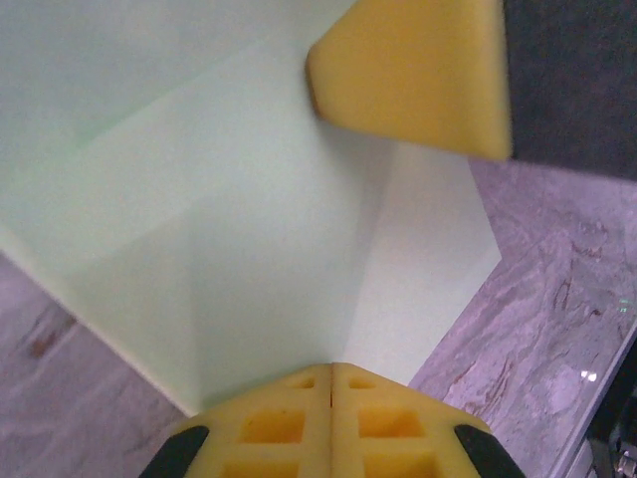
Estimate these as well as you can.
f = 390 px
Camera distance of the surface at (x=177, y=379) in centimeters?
about 7.4 centimetres
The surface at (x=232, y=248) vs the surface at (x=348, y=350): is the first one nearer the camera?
yes
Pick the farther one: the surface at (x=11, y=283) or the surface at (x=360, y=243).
the surface at (x=360, y=243)
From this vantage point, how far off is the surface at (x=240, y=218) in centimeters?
about 7.7 centimetres
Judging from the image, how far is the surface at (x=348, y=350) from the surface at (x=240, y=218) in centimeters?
about 4.5 centimetres
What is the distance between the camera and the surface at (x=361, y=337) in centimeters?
about 10.0 centimetres
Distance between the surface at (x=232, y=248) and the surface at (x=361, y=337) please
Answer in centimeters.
about 4.3 centimetres
